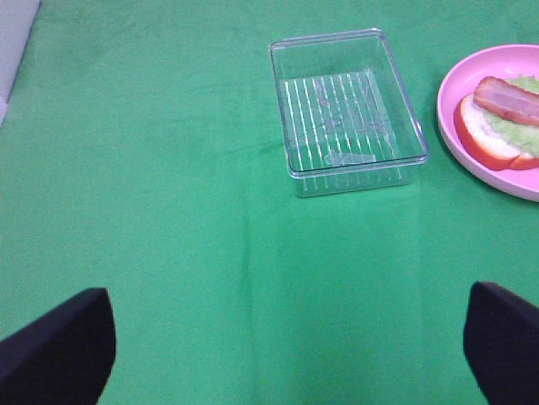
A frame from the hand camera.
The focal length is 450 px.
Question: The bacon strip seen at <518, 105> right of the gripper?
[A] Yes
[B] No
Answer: [A] Yes

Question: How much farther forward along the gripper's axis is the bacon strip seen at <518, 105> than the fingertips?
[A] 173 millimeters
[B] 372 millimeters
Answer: [B] 372 millimeters

